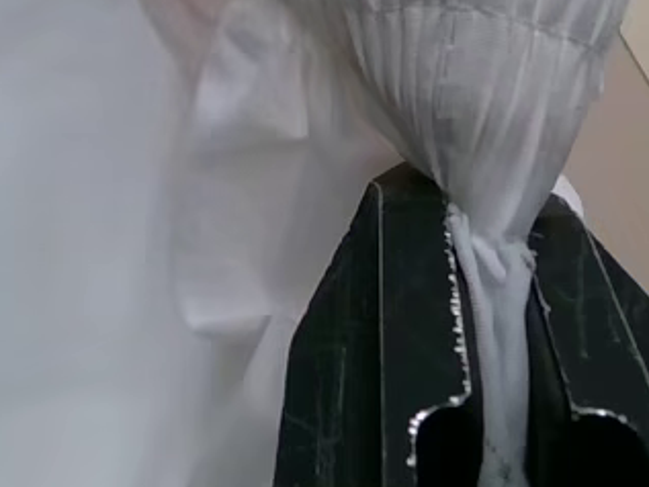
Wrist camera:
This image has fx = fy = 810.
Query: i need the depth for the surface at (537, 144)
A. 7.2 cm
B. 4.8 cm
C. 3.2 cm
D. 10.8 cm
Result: A
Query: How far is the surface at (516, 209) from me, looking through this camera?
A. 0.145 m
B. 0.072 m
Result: B
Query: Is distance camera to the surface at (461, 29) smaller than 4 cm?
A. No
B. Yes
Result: A
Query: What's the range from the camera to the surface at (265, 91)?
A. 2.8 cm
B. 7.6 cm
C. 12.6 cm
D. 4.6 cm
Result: C
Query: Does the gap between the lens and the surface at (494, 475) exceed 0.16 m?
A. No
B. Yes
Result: A
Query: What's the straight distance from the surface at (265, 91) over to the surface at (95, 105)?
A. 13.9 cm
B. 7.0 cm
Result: A
